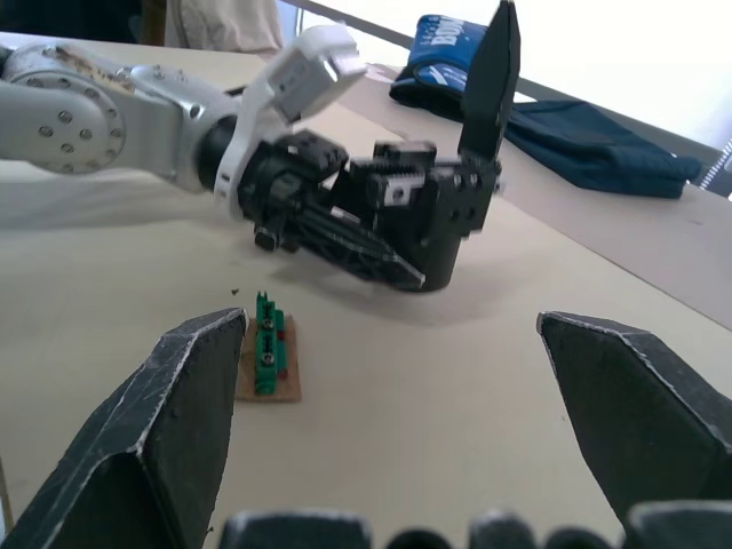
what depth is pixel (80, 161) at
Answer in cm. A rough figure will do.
Close to 24 centimeters.
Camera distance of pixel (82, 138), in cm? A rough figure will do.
About 23 centimeters from the camera.
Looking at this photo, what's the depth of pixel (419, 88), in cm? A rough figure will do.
Close to 62 centimeters.
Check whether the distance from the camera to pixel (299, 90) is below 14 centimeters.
no
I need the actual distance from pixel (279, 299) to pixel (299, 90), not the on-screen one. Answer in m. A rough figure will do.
Roughly 0.11 meters in a straight line.
